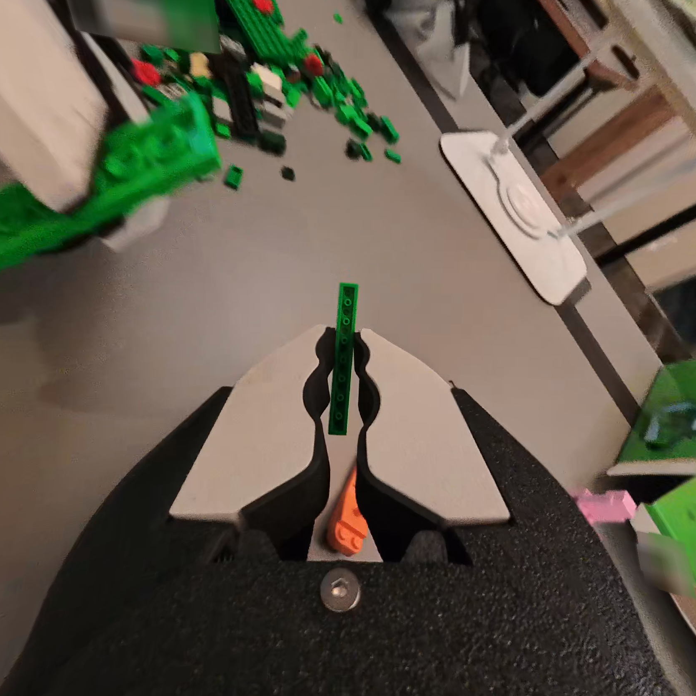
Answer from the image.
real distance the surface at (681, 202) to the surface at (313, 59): 371.1 cm.
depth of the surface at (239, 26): 26.2 cm.
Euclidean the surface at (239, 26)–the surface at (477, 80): 246.4 cm.
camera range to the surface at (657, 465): 27.0 cm.
